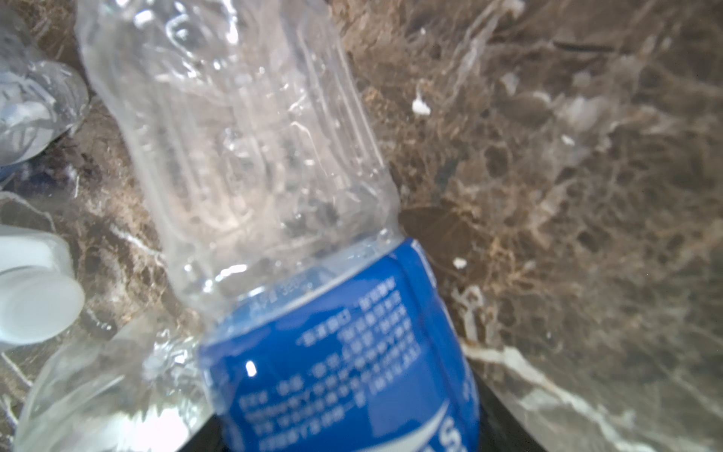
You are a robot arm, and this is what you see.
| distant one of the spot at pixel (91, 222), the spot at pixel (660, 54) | the spot at pixel (91, 222) |
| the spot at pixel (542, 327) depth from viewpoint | 9.2cm |
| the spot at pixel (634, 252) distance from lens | 8.2cm |
